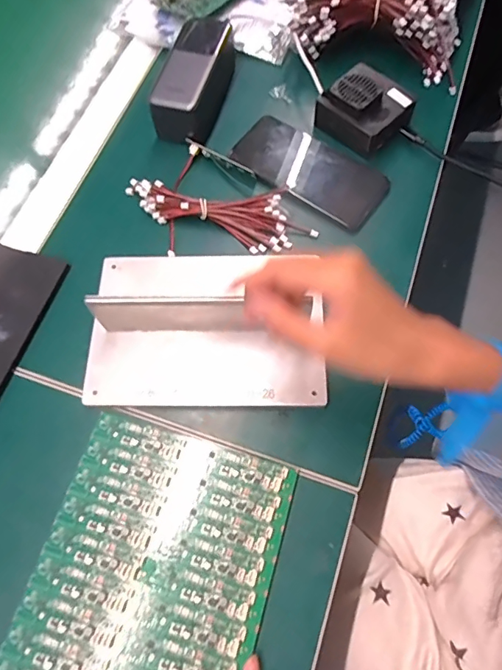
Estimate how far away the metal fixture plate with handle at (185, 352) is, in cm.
39.0
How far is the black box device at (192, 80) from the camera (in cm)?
50.2
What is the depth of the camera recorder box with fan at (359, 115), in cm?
47.9
